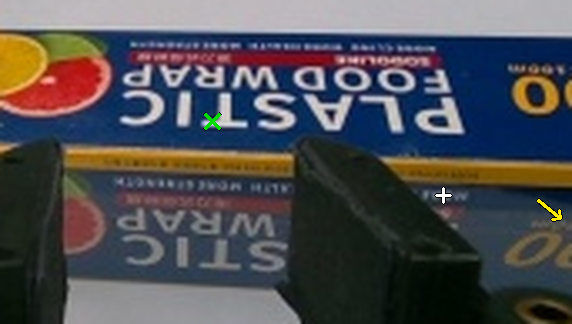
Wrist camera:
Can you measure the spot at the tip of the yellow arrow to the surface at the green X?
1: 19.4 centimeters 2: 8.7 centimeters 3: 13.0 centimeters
2

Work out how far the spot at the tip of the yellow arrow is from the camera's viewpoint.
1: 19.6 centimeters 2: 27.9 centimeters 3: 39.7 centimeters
1

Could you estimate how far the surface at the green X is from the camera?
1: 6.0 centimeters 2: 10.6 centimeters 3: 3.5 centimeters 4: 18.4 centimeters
4

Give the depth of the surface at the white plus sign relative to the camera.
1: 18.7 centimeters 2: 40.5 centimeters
1

